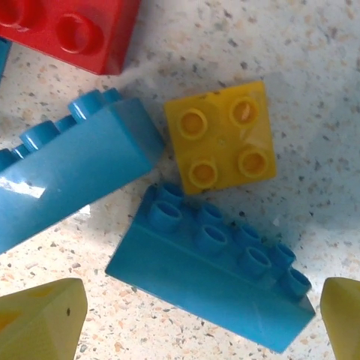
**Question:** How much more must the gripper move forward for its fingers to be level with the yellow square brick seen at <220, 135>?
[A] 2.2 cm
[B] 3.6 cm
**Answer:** A

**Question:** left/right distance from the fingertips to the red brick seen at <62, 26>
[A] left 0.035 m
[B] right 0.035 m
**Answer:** A

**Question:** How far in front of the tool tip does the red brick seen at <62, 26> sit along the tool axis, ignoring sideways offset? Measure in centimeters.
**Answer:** 1.3 cm.

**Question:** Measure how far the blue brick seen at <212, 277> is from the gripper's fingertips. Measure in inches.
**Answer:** 0.4 in.

